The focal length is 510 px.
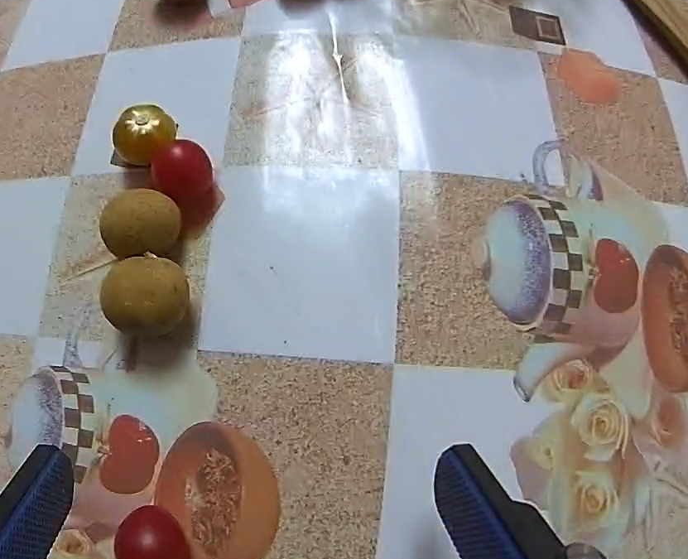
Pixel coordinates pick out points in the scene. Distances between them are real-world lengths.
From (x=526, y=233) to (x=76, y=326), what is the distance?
0.161 meters

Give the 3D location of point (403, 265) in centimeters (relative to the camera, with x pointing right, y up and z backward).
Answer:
(2.0, 0.5, -16.6)

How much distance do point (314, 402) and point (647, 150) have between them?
0.167 metres

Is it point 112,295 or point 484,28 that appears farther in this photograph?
point 484,28

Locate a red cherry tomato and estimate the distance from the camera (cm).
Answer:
(151, 543), 12.5 cm

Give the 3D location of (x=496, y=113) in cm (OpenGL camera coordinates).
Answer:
(6.0, 6.3, -18.4)

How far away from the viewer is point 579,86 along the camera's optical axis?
188 mm

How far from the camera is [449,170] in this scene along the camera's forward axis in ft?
0.579

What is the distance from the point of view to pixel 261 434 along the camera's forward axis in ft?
0.496

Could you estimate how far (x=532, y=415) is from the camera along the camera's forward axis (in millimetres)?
152

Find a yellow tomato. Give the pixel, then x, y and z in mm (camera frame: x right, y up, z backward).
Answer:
(142, 133), at (-68, 52, -163)

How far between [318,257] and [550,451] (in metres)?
0.100

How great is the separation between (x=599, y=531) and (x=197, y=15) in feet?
0.850

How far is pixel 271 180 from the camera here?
0.176 m

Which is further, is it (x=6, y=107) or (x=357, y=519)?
(x=6, y=107)

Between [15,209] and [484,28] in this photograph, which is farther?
[484,28]

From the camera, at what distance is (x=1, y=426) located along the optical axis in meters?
0.151

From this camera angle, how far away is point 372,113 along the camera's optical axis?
183 mm

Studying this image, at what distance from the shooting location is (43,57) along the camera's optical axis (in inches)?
7.91
